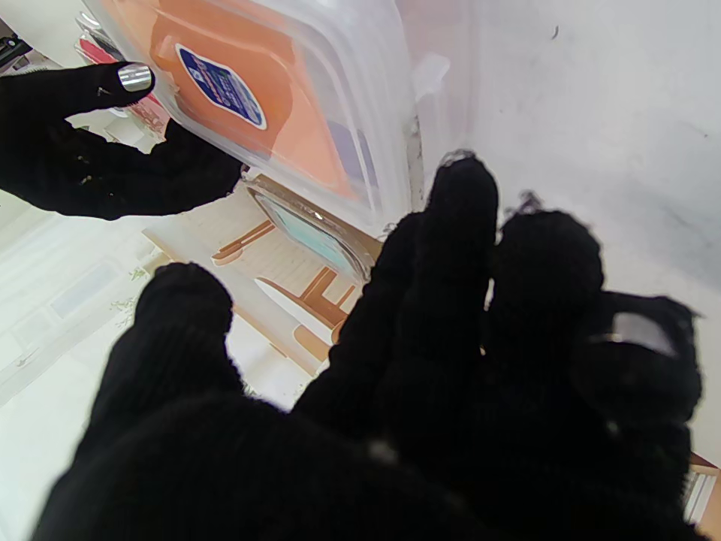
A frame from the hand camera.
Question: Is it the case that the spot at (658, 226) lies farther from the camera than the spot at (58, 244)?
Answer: no

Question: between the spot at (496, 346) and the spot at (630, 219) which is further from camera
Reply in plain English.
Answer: Comparing the spot at (630, 219) and the spot at (496, 346), the more distant object is the spot at (630, 219).

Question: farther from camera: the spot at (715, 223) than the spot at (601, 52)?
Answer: yes

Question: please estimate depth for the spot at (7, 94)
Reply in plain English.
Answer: From the viewpoint of this photo, the spot at (7, 94) is 0.225 m away.

